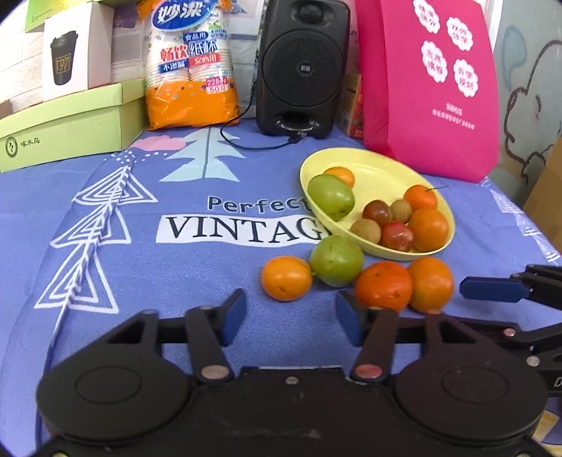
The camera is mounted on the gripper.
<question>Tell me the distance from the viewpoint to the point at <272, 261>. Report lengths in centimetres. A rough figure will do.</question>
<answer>18 centimetres</answer>
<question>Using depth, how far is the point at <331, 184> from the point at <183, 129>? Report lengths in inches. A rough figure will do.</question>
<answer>10 inches</answer>
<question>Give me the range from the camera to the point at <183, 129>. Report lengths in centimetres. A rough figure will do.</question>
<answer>36 centimetres</answer>
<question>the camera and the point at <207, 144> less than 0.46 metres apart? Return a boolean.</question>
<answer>true</answer>
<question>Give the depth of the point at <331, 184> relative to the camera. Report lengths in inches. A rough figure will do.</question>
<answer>9 inches</answer>
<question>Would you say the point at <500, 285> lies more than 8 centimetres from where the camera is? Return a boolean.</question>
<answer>true</answer>
